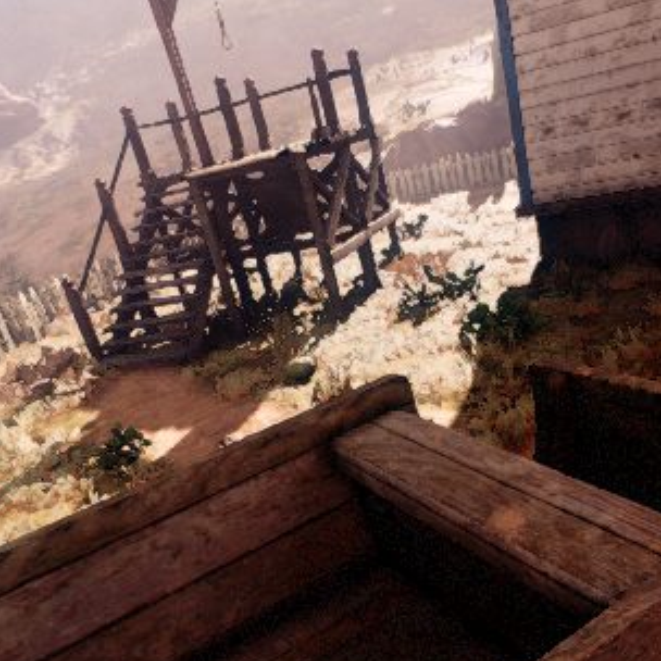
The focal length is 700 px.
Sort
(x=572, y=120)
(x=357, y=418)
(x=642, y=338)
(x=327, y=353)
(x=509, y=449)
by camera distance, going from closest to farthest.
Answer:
(x=357, y=418) → (x=509, y=449) → (x=642, y=338) → (x=327, y=353) → (x=572, y=120)

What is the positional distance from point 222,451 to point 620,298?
6.82 meters

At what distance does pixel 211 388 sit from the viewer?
863 cm

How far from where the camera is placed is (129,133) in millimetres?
12012

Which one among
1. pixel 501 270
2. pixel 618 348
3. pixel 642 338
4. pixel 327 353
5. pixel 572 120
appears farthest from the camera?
pixel 501 270

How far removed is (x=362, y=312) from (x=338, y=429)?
7.41 meters

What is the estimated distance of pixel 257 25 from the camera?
49731 mm

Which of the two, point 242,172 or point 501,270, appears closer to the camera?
point 242,172

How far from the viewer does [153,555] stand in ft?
7.96

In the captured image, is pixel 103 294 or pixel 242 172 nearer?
pixel 242 172

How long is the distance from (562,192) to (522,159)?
27.1 inches

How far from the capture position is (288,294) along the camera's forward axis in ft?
38.2

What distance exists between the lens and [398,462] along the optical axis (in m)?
2.36

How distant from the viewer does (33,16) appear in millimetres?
65312

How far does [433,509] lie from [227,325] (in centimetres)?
960

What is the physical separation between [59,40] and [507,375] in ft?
220

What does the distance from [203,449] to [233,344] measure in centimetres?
367

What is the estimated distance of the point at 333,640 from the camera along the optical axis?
2.38m

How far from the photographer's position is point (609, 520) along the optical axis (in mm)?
1749

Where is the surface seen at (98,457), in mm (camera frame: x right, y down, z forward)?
(-2435, 1381, 7383)

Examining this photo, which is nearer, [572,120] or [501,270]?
[572,120]

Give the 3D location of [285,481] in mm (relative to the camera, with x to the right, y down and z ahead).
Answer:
(-168, 593, 2644)

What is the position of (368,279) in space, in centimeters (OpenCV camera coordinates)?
(63, -75, 1115)
